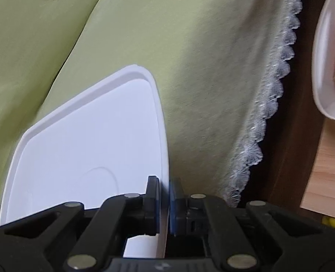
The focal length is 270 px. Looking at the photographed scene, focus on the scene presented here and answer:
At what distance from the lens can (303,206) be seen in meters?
0.403

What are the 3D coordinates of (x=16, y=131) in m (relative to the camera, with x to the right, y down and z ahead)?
(-0.494, -0.007, 0.799)

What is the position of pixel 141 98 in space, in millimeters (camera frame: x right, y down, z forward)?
(-19, -28, 201)

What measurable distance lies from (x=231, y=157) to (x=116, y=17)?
45.2 centimetres

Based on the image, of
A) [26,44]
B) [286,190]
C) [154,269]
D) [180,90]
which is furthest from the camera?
[26,44]

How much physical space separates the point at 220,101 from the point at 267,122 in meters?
0.303

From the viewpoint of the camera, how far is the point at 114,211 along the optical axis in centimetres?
8.6

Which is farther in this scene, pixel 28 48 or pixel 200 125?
pixel 28 48

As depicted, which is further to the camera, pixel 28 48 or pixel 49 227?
pixel 28 48

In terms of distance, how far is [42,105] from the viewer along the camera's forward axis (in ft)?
2.820

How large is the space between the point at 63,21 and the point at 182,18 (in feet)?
1.794

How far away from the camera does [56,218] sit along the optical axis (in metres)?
0.082

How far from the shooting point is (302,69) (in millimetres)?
691

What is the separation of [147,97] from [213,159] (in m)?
0.308

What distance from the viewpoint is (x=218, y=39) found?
1.499 feet

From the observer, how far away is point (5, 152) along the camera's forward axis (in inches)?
30.34

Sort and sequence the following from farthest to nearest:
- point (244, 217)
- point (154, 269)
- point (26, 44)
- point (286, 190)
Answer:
1. point (26, 44)
2. point (286, 190)
3. point (244, 217)
4. point (154, 269)

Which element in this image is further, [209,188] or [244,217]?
[209,188]

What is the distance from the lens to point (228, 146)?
50.4 cm

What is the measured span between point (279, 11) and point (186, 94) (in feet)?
1.269

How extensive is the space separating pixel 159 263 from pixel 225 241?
1.9cm

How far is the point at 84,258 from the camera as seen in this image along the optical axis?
0.191 feet

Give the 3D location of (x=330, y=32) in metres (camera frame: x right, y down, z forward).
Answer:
(0.265, -0.161, 0.363)
